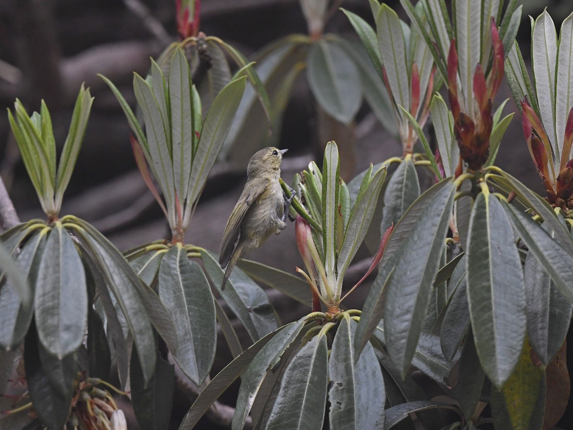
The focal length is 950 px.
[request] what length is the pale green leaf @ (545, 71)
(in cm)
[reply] 7.8
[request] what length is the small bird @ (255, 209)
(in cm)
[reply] 10.3
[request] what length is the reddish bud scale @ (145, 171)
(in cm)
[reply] 5.8
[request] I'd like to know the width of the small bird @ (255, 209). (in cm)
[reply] 3.6
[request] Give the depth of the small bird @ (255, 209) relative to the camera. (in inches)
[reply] 25.9
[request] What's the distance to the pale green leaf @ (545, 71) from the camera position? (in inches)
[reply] 20.6
